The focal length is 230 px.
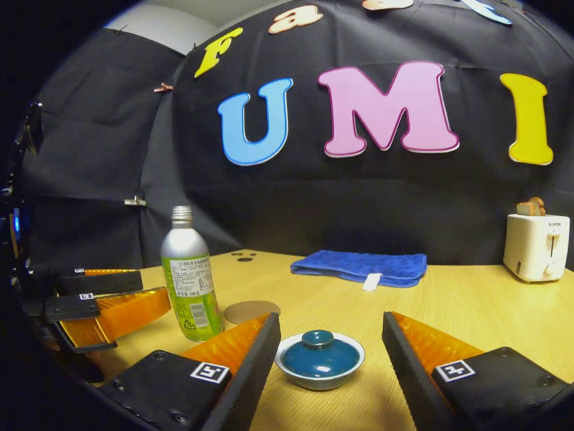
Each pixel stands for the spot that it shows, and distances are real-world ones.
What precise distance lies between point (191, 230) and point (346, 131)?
55.5 centimetres

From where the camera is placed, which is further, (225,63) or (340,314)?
(225,63)

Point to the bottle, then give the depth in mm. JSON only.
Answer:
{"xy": [189, 287], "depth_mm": 230}

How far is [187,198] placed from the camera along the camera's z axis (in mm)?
1158

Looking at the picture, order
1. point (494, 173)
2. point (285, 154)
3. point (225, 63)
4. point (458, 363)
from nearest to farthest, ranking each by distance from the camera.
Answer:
point (458, 363), point (494, 173), point (285, 154), point (225, 63)

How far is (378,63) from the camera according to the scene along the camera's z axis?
49.3 centimetres

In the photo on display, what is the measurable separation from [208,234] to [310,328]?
0.90 m

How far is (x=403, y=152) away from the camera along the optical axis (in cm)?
53.5

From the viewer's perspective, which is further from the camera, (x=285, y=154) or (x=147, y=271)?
(x=285, y=154)

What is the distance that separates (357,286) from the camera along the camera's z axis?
1.564ft

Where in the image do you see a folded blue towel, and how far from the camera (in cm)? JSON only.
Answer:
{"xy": [362, 268], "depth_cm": 55.8}

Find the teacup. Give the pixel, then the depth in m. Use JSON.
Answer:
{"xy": [321, 361], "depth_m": 0.146}

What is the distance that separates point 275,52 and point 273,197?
2.268ft

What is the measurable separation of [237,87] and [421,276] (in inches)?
41.52

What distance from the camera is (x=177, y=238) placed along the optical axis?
0.24 metres

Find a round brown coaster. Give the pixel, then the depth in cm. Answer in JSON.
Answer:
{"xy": [251, 310], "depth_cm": 36.4}

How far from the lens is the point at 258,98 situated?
0.77m

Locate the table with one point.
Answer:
(509, 317)

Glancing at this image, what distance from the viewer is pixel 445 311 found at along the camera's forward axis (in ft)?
0.89

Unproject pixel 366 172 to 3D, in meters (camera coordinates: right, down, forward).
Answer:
(0.229, -0.146, 0.614)

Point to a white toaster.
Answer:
(535, 246)

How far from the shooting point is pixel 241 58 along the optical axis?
0.79 metres

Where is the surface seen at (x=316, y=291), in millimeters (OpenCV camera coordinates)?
(62, 191, 468)
